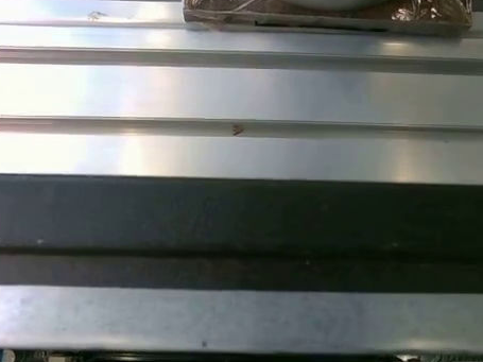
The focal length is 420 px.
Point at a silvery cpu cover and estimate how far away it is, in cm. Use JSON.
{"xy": [417, 4], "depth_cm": 23.0}
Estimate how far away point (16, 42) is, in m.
0.232
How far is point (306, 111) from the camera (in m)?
0.232
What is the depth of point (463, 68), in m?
0.238
